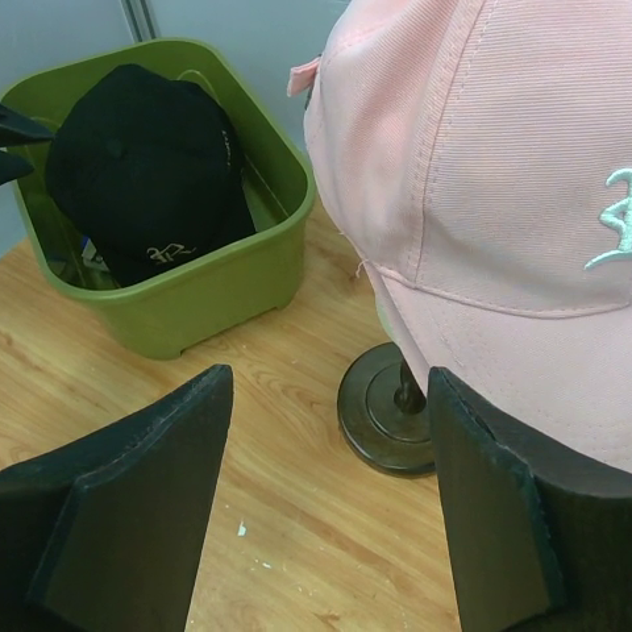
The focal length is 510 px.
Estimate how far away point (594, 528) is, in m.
0.051
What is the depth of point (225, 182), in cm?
52.4
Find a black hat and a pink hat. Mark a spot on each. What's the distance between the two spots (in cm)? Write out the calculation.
Black hat: pixel (145, 158), depth ~ 47.1 cm
Pink hat: pixel (516, 152), depth ~ 17.3 cm
Offset across the image ~ 26.1 cm
Depth offset = 47.1 - 17.3 = 29.8 cm
Straight-line distance = sqrt(offset across the image**2 + depth offset**2) = sqrt(26.1**2 + 29.8**2) = 39.6 cm
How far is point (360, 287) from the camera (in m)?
0.666
